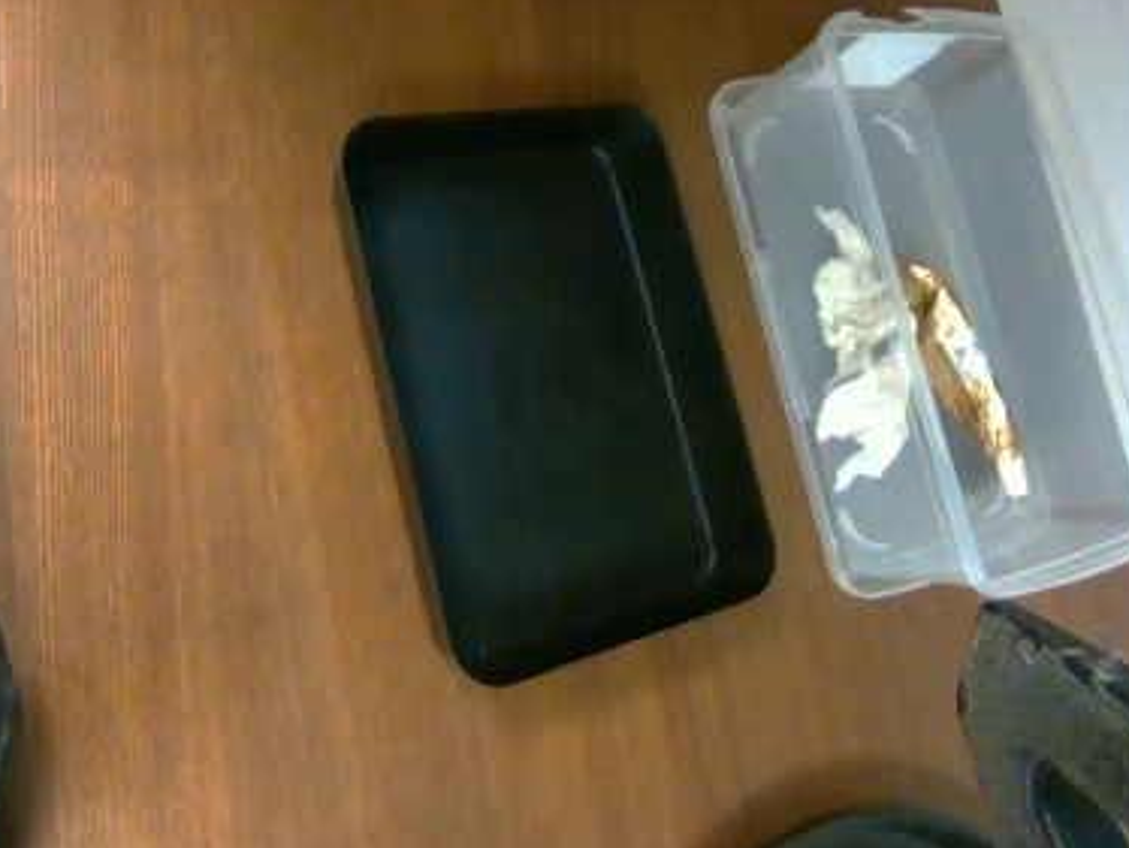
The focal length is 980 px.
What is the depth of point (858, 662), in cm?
56.7
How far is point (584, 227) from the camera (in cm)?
55.7
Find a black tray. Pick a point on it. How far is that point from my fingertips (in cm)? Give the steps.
Where the fingertips would meet: pixel (489, 661), depth ≈ 9.5 cm
Black tray: pixel (572, 448), depth ≈ 52.2 cm
Forward = object depth − fingertip depth = 52.2 − 9.5 = 42.7 cm
Right of the fingertips ≈ 3.9 cm
Down from the fingertips ≈ 3.7 cm
Distance = √(forward² + right² + down²) = √(42.7² + 3.9² + 3.7²) = 43.0 cm
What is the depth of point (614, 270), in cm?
56.0
